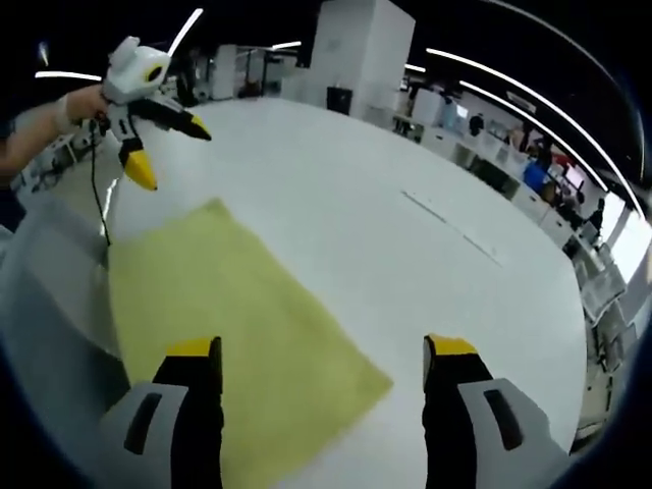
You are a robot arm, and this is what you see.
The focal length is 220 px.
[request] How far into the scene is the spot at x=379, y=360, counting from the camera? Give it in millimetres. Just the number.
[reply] 190
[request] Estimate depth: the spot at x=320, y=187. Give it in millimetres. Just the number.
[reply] 418
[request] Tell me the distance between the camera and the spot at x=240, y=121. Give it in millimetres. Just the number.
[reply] 794
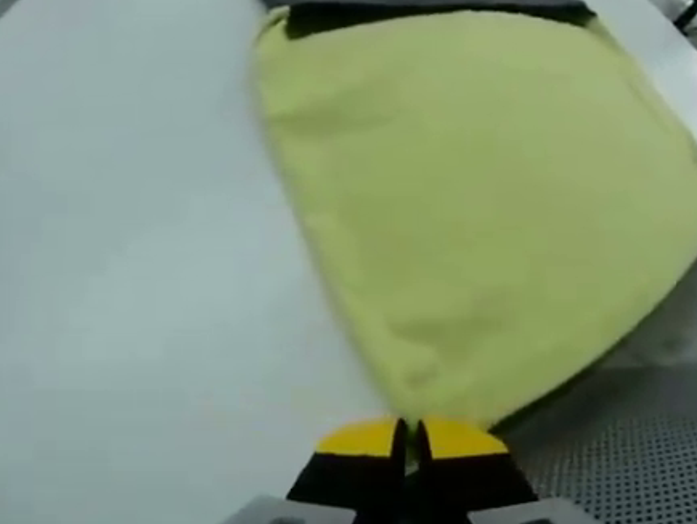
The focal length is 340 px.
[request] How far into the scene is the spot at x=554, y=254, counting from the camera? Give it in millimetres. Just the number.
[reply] 139
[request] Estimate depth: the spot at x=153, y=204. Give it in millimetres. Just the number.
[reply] 142
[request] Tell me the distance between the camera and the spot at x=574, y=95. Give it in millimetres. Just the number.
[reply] 181
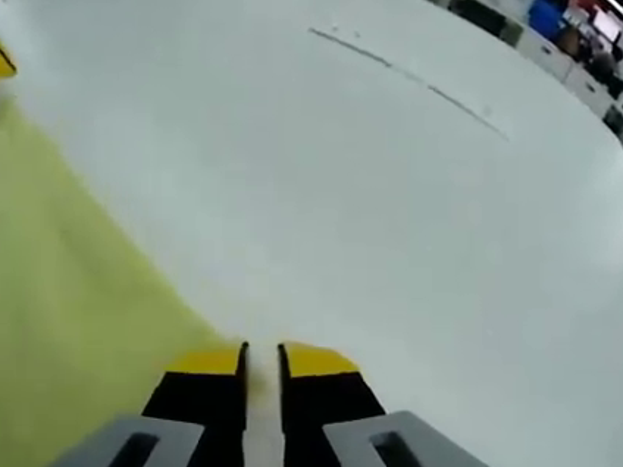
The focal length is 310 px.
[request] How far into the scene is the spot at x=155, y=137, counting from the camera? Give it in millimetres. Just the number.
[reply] 199
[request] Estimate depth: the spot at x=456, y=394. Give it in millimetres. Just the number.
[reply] 144
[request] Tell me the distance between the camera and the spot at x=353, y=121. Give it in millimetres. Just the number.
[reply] 249
